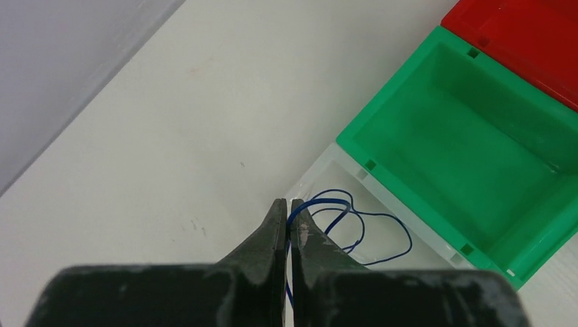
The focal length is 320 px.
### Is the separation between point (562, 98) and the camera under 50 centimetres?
yes

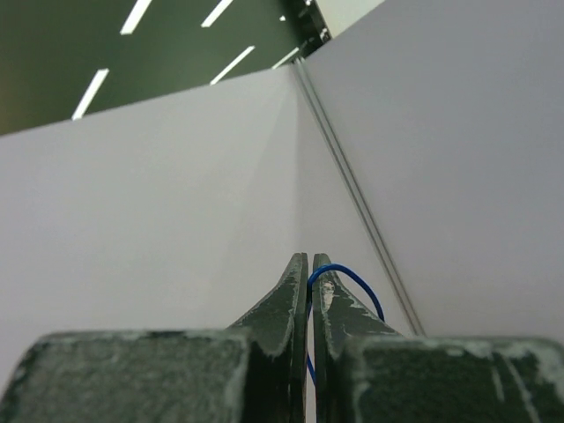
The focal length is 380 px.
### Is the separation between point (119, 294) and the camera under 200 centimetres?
yes

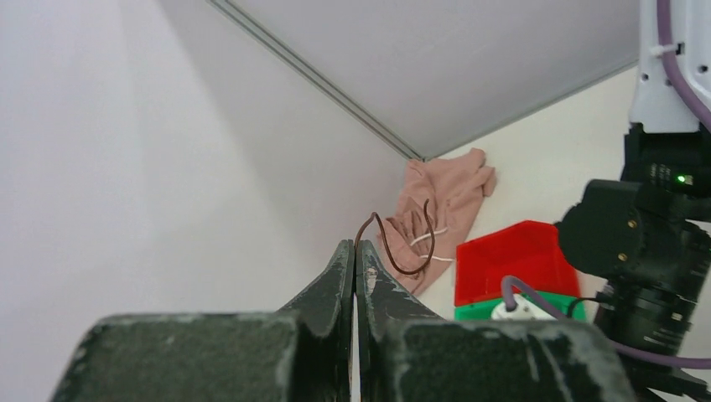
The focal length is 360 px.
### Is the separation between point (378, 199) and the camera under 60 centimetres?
no

